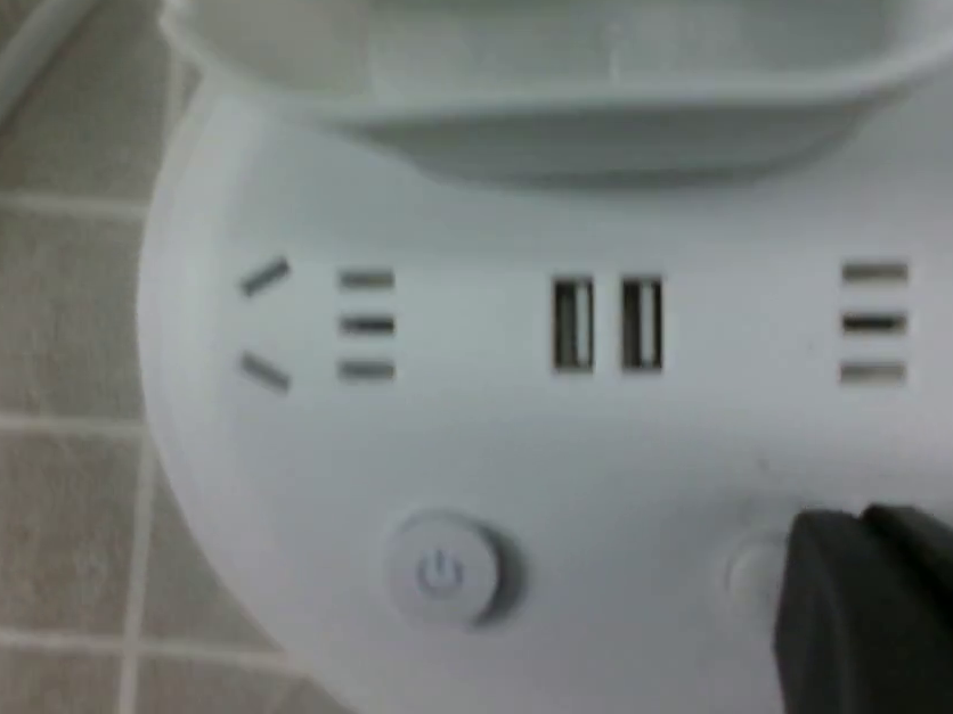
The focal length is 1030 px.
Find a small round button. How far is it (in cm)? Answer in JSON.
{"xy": [441, 569], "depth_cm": 14.5}
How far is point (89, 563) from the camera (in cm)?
16.4
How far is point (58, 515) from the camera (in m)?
0.164
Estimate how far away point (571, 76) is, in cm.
13.8
